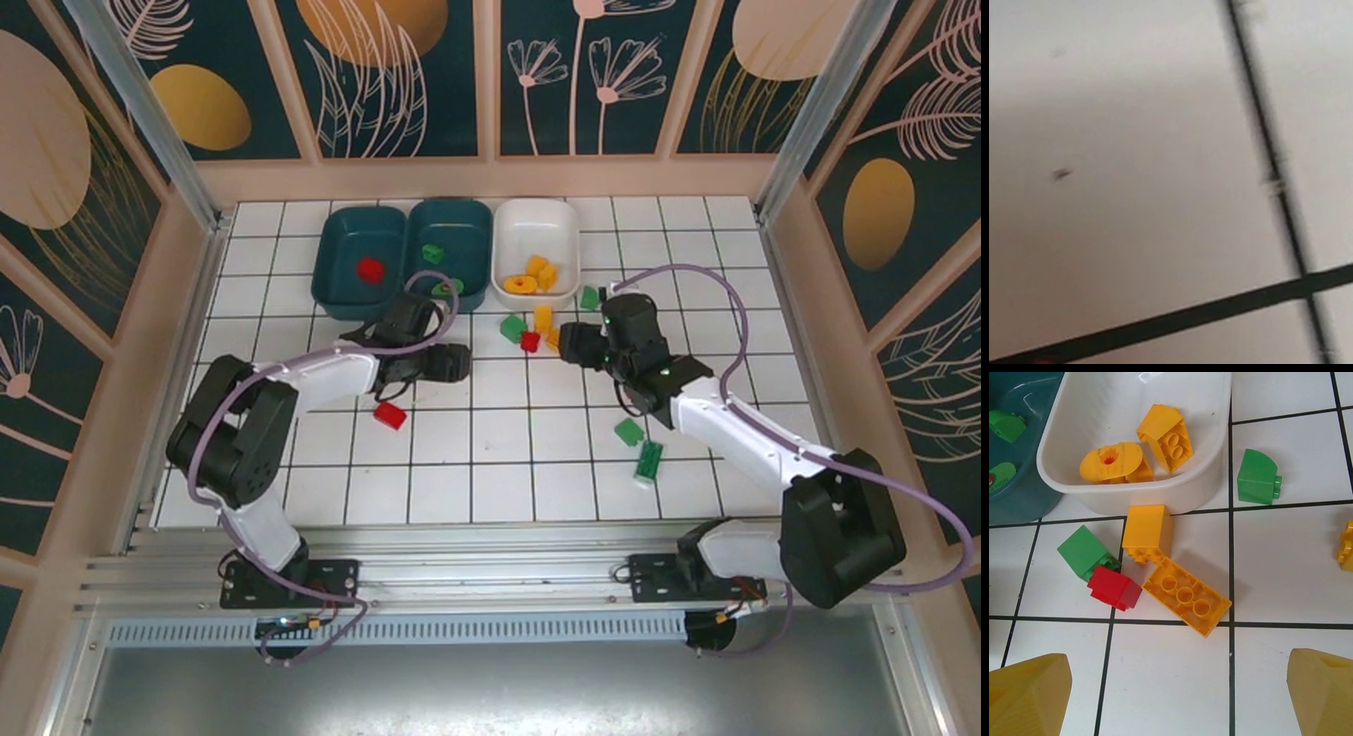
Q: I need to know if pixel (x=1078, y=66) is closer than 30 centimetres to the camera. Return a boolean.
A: True
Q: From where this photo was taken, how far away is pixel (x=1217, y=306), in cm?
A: 13.1 centimetres
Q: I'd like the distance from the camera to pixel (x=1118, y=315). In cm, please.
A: 12.6 centimetres
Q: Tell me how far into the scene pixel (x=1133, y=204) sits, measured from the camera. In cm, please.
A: 13.1 centimetres
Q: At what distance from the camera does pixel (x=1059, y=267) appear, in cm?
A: 12.4 centimetres
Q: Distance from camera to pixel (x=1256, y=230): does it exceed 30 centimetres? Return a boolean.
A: False
